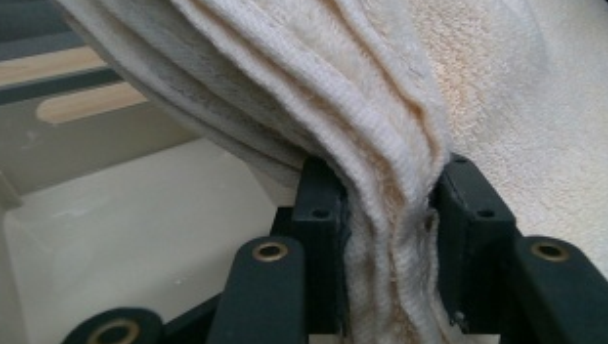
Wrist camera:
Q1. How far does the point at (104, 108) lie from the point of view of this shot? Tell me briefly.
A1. The distance between the lens and the point at (104, 108) is 33 cm.

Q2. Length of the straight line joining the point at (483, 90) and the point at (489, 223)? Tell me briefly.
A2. The 3D distance between the point at (483, 90) and the point at (489, 223) comes to 4 cm.

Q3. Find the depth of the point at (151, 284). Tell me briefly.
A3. The distance between the lens and the point at (151, 284) is 30 cm.

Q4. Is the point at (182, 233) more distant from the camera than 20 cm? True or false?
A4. True.

